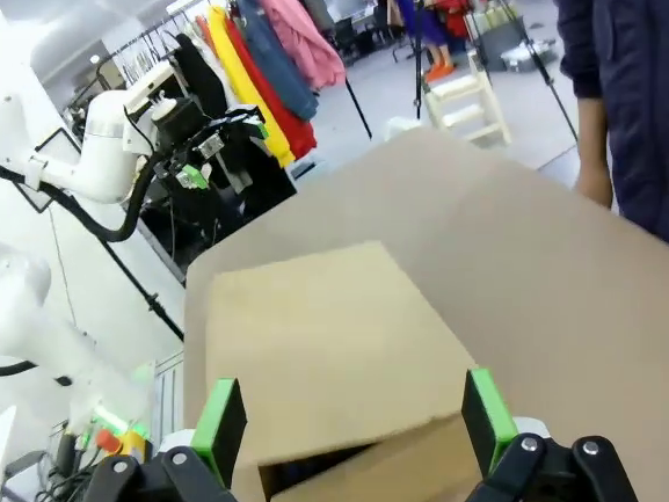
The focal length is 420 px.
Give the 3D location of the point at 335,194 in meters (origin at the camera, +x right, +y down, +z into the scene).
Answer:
(0.002, -0.109, 0.800)

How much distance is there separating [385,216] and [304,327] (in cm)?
34.7

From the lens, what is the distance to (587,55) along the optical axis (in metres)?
0.45

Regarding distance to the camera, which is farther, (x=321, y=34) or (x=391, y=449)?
(x=321, y=34)

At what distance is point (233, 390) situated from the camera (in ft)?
0.42

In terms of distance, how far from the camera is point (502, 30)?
9.960ft

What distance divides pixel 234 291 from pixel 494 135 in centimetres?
248.2

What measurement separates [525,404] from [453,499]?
0.337ft

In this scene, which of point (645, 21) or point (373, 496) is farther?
point (645, 21)

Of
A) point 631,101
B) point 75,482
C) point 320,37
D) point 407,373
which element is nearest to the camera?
point 407,373

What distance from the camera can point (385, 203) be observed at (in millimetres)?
688

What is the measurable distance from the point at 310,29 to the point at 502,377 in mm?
1785

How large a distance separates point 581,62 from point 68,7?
14.329 ft

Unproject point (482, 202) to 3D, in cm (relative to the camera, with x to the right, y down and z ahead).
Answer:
(21.1, -7.0, 57.1)

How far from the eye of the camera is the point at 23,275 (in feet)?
1.96

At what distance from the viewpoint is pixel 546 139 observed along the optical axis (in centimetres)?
217.8

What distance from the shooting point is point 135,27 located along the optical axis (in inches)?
201.02

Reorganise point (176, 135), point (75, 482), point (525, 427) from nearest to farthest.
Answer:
point (525, 427)
point (176, 135)
point (75, 482)

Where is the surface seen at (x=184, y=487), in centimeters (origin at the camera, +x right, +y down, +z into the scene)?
(-3.6, 5.5, 8.4)

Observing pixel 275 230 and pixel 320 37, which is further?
pixel 320 37

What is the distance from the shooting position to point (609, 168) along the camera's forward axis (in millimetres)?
538

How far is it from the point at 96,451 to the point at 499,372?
2.373 ft

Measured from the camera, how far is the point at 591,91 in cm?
48.6
